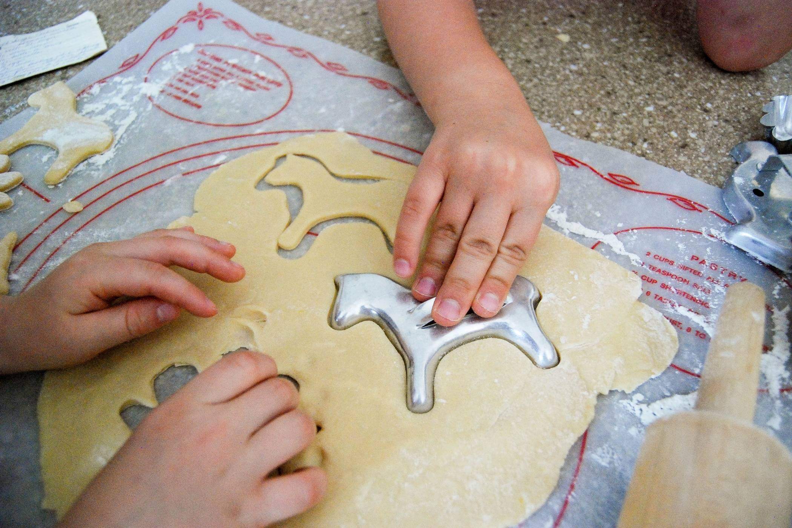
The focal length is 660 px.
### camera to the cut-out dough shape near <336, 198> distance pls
31.1 centimeters.

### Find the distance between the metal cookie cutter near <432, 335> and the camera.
26.5 centimeters.

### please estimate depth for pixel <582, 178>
32.2 centimeters.

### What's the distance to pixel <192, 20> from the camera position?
40.3 centimeters.

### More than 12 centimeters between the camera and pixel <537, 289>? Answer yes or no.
Yes.

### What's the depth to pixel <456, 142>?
28.6 centimeters.

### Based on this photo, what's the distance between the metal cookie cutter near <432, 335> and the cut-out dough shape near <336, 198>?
8.6 centimeters.

